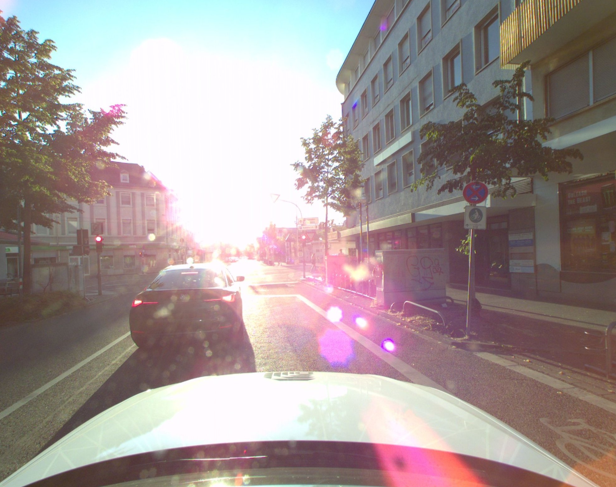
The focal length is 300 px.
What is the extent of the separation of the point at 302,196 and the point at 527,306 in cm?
1096

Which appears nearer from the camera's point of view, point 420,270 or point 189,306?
point 189,306

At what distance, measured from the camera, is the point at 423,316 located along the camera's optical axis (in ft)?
23.2

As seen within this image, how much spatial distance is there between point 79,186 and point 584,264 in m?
15.3

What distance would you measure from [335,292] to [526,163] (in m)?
8.22

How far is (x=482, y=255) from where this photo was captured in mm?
14090

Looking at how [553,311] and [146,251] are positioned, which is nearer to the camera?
[553,311]

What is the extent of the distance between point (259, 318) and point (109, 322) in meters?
4.01

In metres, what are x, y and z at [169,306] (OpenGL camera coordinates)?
(-2.15, -0.97, -4.49)

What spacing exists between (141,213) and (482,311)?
40.8 meters

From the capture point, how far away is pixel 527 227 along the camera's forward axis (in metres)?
10.2

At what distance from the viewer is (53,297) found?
9.34 meters

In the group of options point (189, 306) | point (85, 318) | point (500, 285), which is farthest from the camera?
point (500, 285)

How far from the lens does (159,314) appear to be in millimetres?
4427

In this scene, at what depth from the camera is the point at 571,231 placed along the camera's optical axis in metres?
8.98

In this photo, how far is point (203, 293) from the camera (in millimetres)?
4617

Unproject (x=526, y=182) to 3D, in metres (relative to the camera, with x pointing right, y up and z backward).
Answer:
(6.79, 1.85, -10.23)

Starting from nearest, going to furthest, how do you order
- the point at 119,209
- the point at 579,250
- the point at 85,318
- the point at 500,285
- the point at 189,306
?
1. the point at 189,306
2. the point at 85,318
3. the point at 579,250
4. the point at 500,285
5. the point at 119,209

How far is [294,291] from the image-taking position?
13.9m

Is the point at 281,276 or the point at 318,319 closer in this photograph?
the point at 318,319

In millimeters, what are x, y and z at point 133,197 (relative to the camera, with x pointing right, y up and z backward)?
(-22801, 5872, -38046)

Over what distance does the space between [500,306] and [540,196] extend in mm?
3901

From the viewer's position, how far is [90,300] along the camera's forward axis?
11.8m
